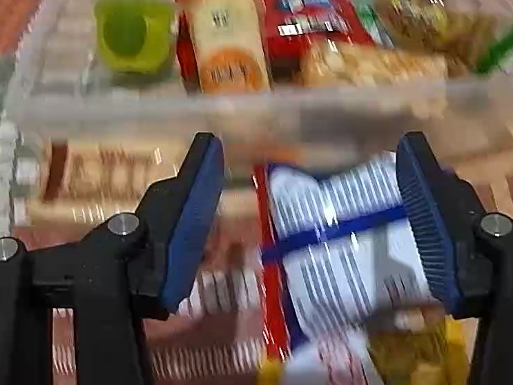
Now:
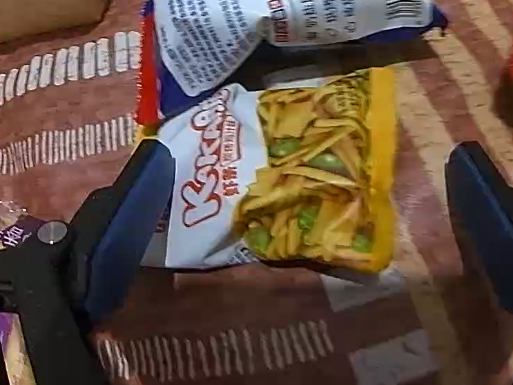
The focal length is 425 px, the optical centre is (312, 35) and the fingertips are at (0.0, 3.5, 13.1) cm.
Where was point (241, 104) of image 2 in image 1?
[354, 342]
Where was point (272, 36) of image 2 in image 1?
[385, 305]
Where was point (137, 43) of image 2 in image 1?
[255, 284]
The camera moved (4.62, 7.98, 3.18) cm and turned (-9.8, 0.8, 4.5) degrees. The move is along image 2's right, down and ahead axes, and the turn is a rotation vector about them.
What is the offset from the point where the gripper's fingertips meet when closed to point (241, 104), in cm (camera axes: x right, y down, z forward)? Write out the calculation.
Same point in image 1: (354, 342)
Lens distortion: too large to triangulate
Depth by eye ≈ 12.8 cm
Right of the camera = (x - centre x) * depth / focal length = (241 - 312) * 12.8 / 425 = -2.1 cm
Down from the camera = (y - centre y) * depth / focal length = (104 - 35) * 12.8 / 425 = 2.1 cm
Offset = (right, down, depth) - fingertips = (-2.1, 2.1, 12.8) - (0.0, 3.5, 13.1) = (-2.1, -1.4, -0.3) cm
Between the fingers? maybe
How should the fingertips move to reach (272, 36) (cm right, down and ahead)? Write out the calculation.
Same point in image 1: (385, 305)
Lens distortion: too large to triangulate
Depth by eye ≈ 13.0 cm
Right of the camera = (x - centre x) * depth / focal length = (272 - 312) * 13.0 / 425 = -1.2 cm
Down from the camera = (y - centre y) * depth / focal length = (36 - 35) * 13.0 / 425 = 0.0 cm
Offset = (right, down, depth) - fingertips = (-1.2, 0.0, 13.0) - (0.0, 3.5, 13.1) = (-1.2, -3.5, -0.1) cm
Between the fingers? no
